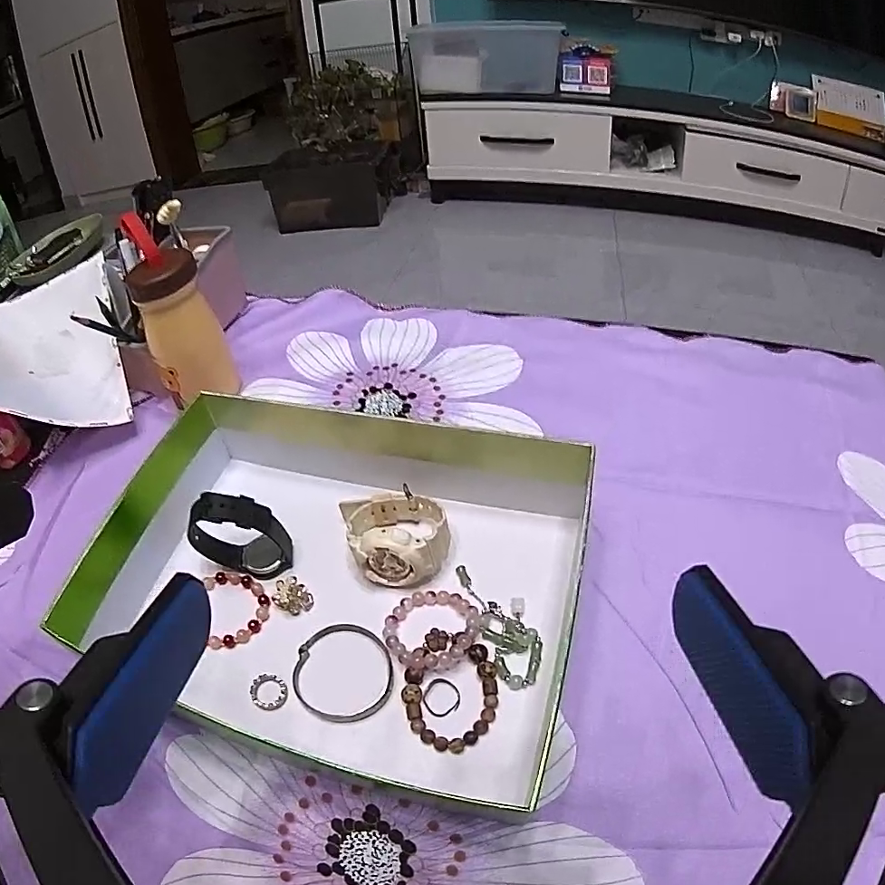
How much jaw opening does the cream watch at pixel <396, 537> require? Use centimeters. about 6.1cm
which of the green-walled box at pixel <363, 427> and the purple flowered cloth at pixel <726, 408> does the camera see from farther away the purple flowered cloth
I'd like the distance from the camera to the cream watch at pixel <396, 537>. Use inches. about 12.4in
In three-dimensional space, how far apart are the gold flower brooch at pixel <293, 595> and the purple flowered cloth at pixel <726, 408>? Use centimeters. about 37.0cm
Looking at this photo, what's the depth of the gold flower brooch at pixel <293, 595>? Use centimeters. about 32.5cm
